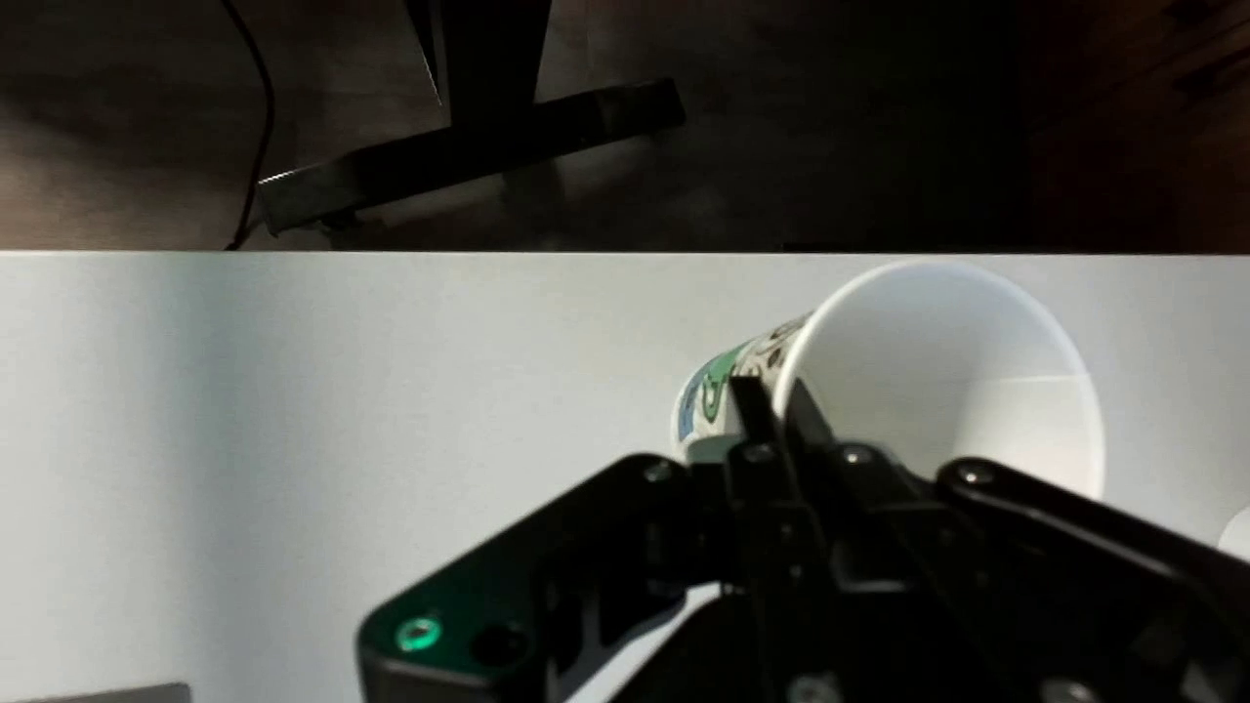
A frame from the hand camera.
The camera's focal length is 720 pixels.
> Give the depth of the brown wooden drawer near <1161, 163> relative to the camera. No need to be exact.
1267 mm
